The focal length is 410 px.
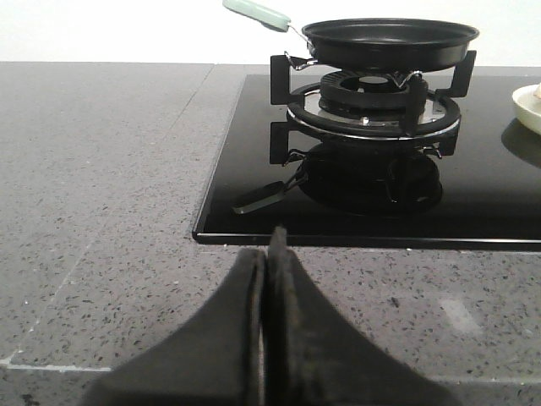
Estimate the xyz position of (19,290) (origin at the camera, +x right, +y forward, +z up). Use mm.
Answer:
(-127, 210, -53)

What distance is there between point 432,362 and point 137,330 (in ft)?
0.417

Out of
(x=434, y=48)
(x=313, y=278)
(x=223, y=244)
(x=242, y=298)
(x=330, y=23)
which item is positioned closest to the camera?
(x=242, y=298)

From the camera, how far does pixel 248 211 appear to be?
0.900 ft

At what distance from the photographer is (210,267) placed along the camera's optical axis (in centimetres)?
22.6

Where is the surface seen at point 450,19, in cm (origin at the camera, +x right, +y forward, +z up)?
(28.4, 66.1, 26.0)

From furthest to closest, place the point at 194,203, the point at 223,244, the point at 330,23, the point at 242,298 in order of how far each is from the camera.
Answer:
the point at 330,23
the point at 194,203
the point at 223,244
the point at 242,298

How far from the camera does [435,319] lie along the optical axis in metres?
0.193

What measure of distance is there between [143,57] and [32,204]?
47.0cm

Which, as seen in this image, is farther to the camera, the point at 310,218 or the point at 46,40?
the point at 46,40

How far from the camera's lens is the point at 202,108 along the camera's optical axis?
1.576 ft

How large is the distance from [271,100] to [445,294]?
0.278 m

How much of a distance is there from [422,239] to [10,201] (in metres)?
0.273

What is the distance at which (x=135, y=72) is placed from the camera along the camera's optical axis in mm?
639

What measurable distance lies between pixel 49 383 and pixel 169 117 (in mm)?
324

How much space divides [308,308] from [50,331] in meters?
0.153

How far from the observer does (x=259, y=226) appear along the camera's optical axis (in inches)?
10.15

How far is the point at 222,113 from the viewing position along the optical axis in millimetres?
465

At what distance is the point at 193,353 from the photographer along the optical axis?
65mm

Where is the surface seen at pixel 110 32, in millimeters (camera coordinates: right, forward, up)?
(-260, 676, 245)

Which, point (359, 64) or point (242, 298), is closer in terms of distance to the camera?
point (242, 298)

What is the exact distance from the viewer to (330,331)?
76mm

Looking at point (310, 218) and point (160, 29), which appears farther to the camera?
point (160, 29)
